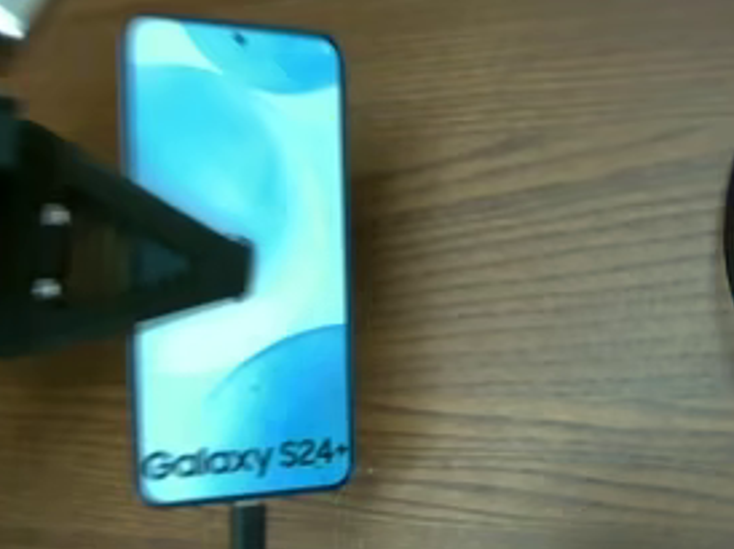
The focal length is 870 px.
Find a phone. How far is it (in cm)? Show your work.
Pixel: (231, 87)
Endpoints: (232, 25), (244, 499)
Size in pixels = sqrt((244 - 232)^2 + (499 - 25)^2) = 474 px
Physical size: about 15.5 cm
Distance = focal length * physical size / size in pixels = 870 * 15.5 / 474 = 28.4 cm
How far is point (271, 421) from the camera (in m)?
0.29
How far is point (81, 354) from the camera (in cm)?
45.0
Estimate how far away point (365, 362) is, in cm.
40.4
